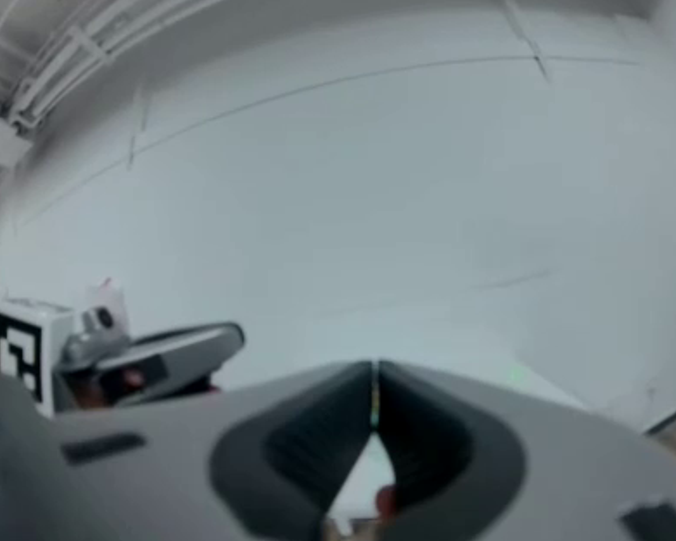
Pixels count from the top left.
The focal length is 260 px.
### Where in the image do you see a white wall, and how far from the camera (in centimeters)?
(472,182), 91.7 centimetres

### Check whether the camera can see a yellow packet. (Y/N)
N

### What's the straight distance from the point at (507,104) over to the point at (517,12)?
70.3 centimetres

